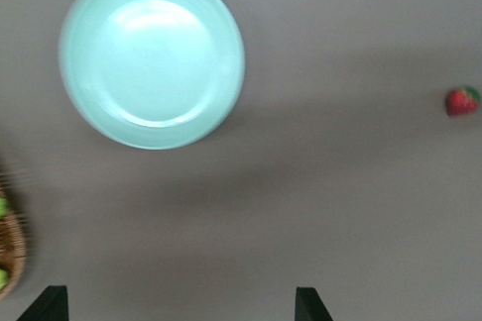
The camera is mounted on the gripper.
Question: For the slowest grab of the strawberry seen at <463, 99>, should the gripper parked at the right or left edge of the picture be used?
Answer: Left

Question: With the gripper at the image centre, which of its sides is less likely to bump the plate seen at <153, 55>, left or right?
Answer: Right

